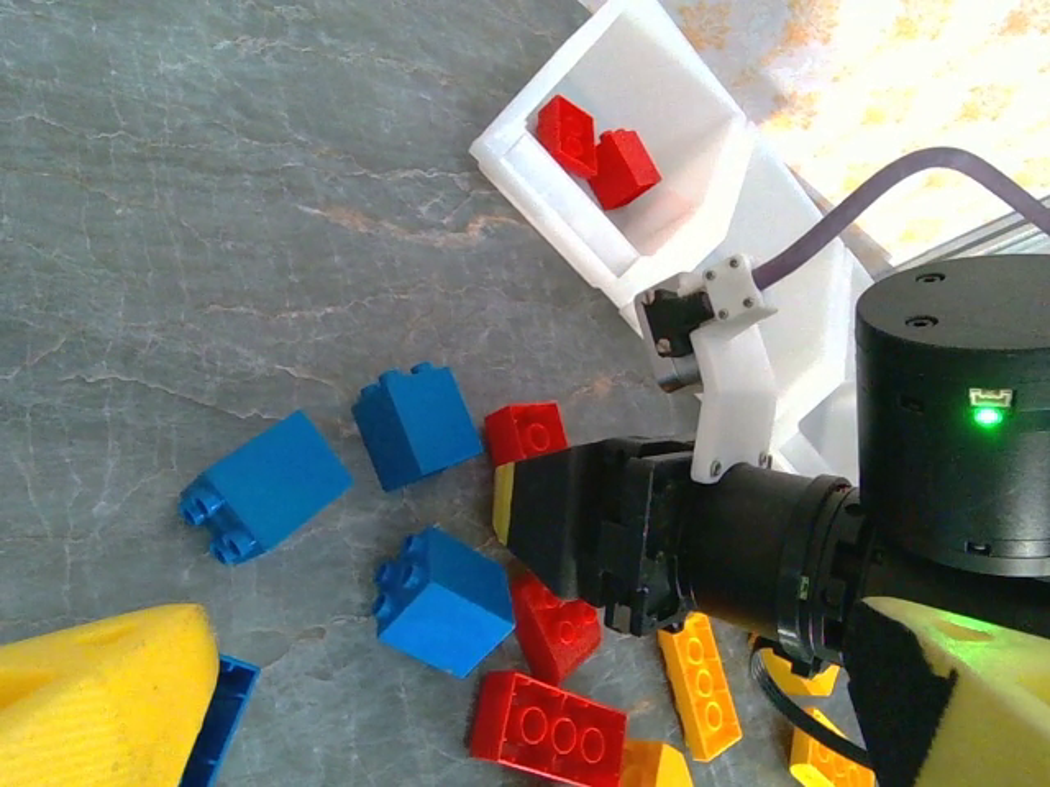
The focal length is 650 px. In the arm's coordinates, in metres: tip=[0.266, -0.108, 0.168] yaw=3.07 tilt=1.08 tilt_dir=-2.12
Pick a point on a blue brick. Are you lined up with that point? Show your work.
Blue brick: pixel (260, 492)
Where the gripper would land if lowered straight down: (253, 667)
Error right in the picture: about -0.004 m
Error up in the picture: about 0.052 m
Picture right, in the arm's axes = (cos(yaw), sin(yaw)) = (cos(3.07), sin(3.07)) = (-0.997, 0.072)
Picture up, in the arm's axes = (-sin(yaw), cos(yaw)) = (-0.072, -0.997)
Move = error right * picture right + error up * picture up = -0.004 * (-0.997, 0.072) + 0.052 * (-0.072, -0.997) = (0.000, -0.052) m
New position = tip + move = (0.266, -0.108) + (0.000, -0.052) = (0.266, -0.160) m
Length of the move = sqrt(0.000^2 + (-0.052)^2) = 0.052 m
Lined up (within 0.02 m)? 0.052 >= 0.02, so no
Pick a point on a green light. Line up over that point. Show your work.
Green light: pixel (986, 417)
Where the gripper would land if lowered straight down: (253, 667)
Error right in the picture: about 0.089 m
Error up in the picture: about 0.044 m
Picture right, in the arm's axes = (cos(yaw), sin(yaw)) = (cos(3.07), sin(3.07)) = (-0.997, 0.072)
Picture up, in the arm's axes = (-sin(yaw), cos(yaw)) = (-0.072, -0.997)
Move = error right * picture right + error up * picture up = 0.089 * (-0.997, 0.072) + 0.044 * (-0.072, -0.997) = (-0.092, -0.037) m
New position = tip + move = (0.266, -0.108) + (-0.092, -0.037) = (0.174, -0.145) m
Length of the move = sqrt((-0.092)^2 + (-0.037)^2) = 0.099 m
Lined up before the move (within 0.02 m)? 0.099 >= 0.02, so no
